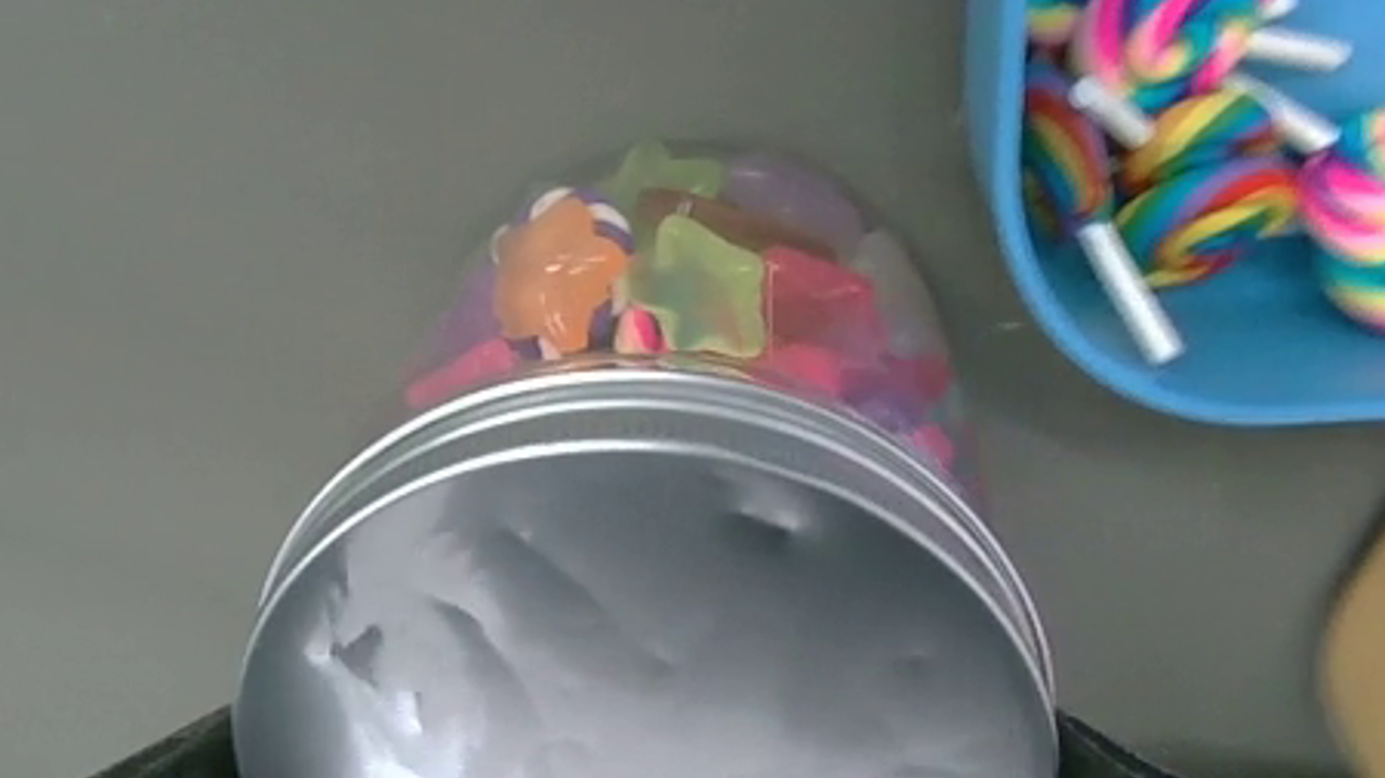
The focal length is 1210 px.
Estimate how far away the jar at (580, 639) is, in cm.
12.0
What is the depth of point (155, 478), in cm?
22.4
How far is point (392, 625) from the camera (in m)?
0.111
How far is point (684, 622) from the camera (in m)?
0.109
